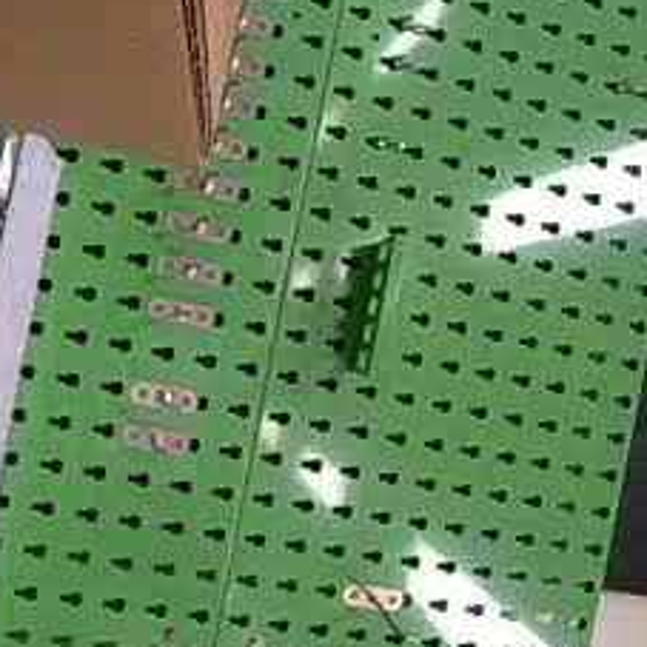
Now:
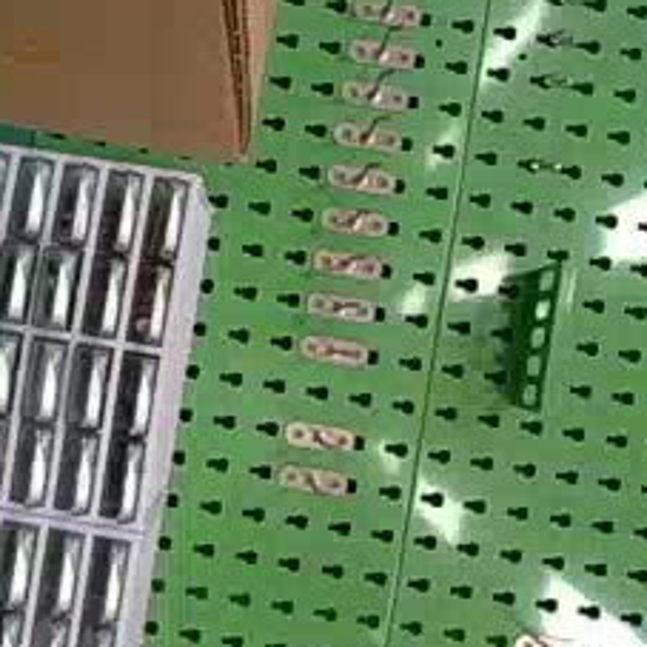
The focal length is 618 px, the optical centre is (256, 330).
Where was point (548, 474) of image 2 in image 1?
[379, 435]
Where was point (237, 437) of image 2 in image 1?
[81, 395]
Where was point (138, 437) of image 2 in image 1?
out of view
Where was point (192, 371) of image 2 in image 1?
[36, 328]
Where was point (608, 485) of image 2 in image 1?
[433, 447]
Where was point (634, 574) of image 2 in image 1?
[450, 526]
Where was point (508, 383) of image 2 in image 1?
[347, 349]
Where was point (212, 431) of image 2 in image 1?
[55, 389]
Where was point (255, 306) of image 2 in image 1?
[102, 264]
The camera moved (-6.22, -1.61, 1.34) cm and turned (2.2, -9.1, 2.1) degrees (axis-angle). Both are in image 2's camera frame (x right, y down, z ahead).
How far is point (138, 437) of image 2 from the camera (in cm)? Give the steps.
Same point in image 1: out of view, so can't triangulate
Estimated depth ≈ 56.7 cm
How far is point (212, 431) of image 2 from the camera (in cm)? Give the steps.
Same point in image 1: (55, 389)
Lens distortion: small
With the camera's turn undone = (55, 389) rotated by (-2.2, 9.1, -2.1) degrees = (161, 416)
Disparity in x = 161 - 212 = -51 px
Pixels from centre = 161 - 256 = -95 px
Depth = (focal length · move right - pixels from centre · move ahead) / disparity = (618 · (-6.22) - (-95) · 1.34) / (-51) = (-3843.96 - (-127.3)) / (-51) = -3716.66 / (-51) = 72.9 cm
